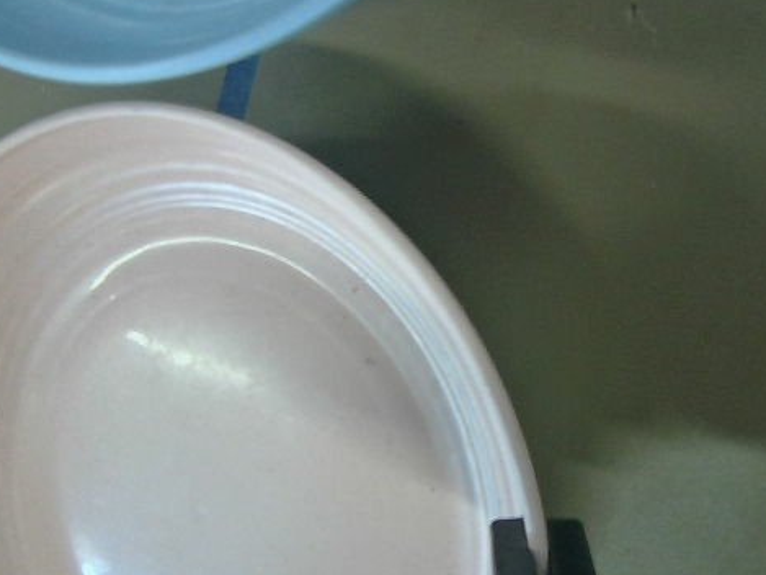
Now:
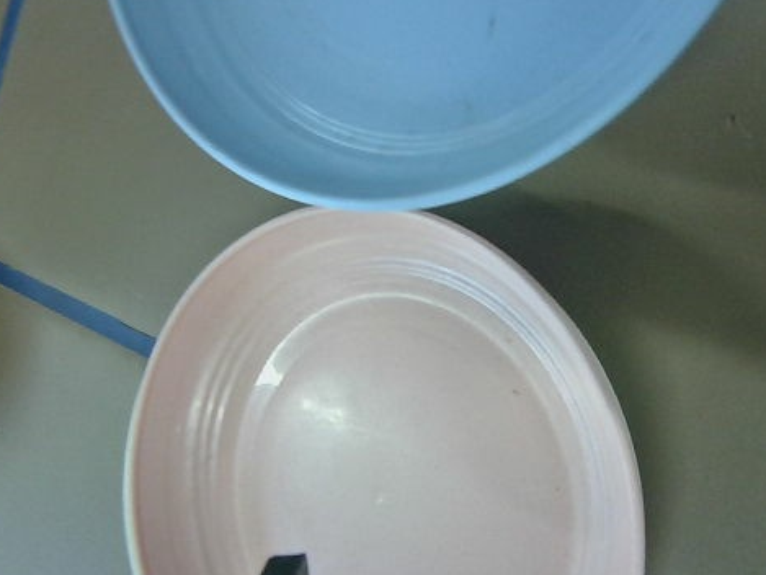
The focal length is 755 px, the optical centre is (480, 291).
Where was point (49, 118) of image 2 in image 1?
out of view
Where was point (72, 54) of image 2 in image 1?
out of view
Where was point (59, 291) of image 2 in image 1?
out of view
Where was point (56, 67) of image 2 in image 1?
out of view
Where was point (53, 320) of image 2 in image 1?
out of view
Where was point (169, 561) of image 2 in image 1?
out of view
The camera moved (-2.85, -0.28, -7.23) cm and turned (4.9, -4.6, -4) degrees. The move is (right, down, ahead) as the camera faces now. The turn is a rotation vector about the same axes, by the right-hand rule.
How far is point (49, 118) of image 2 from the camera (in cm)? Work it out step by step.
In image 1: out of view, so can't triangulate
Depth ≈ 38.5 cm
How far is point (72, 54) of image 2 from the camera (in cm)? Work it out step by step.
In image 1: out of view, so can't triangulate
Depth ≈ 38.2 cm
